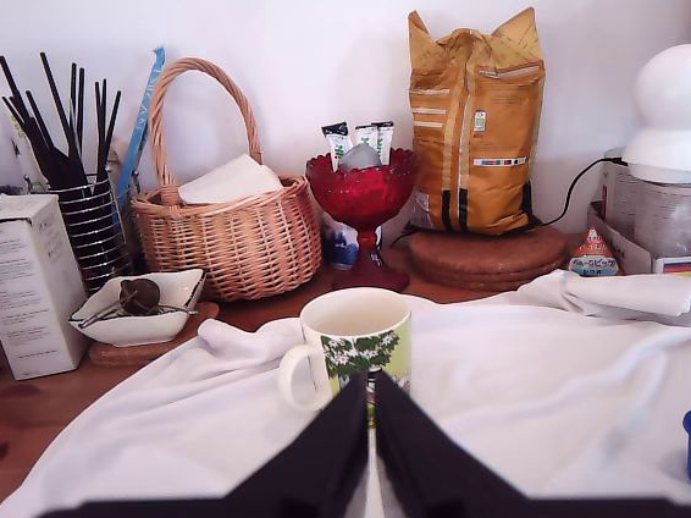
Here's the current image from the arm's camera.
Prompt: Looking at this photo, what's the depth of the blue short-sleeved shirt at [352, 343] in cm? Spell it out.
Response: not in view

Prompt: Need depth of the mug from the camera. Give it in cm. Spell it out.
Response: thirty-five centimetres

